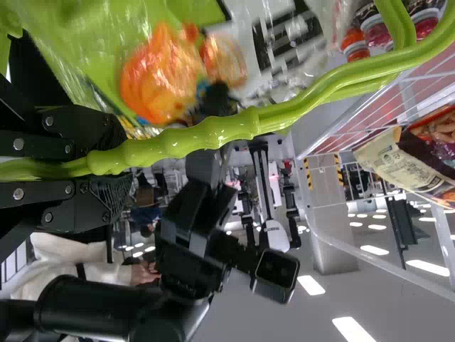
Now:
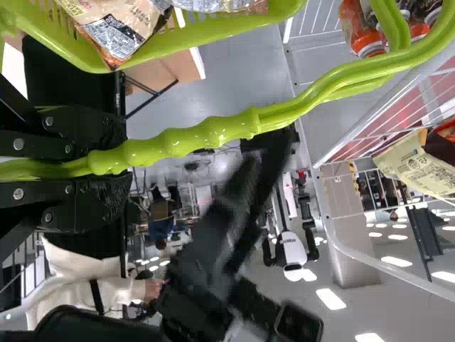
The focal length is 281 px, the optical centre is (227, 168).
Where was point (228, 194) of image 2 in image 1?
moved
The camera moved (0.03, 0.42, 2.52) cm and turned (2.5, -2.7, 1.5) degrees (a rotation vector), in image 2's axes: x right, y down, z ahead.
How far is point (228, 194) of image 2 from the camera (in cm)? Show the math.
Same point in image 1: it moved, so can't triangulate
Depth ≈ 20.9 cm
